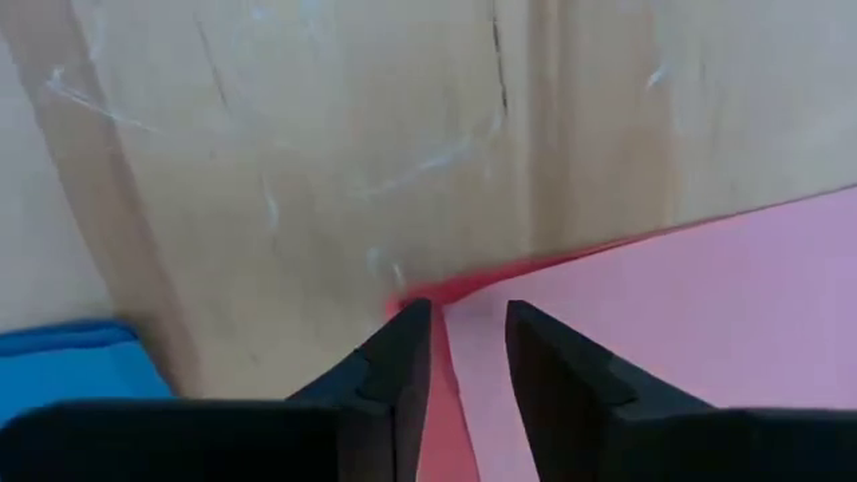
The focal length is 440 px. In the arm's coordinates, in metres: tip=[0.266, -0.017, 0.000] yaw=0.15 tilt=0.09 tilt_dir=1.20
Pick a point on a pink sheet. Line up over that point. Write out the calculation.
Pink sheet: pixel (718, 301)
Spot straight below the gripper: (468, 308)
Error right in the picture ≈ 0.073 m
Error up in the picture ≈ -0.002 m
Picture right, in the arm's axes = (cos(yaw), sin(yaw)) = (cos(0.15), sin(0.15)) = (0.989, 0.149)
Picture up, in the arm's axes = (-sin(yaw), cos(yaw)) = (-0.149, 0.989)
Move = error right * picture right + error up * picture up = 0.073 * (0.989, 0.149) + (-0.002) * (-0.149, 0.989) = (0.072, 0.009) m
Target = tip + move = (0.266, -0.017) + (0.072, 0.009) = (0.338, -0.008) m
Distance to move = sqrt(0.072^2 + 0.009^2) = 0.073 m
Lined up before moving (within 0.02 m)? 0.073 >= 0.02, so no
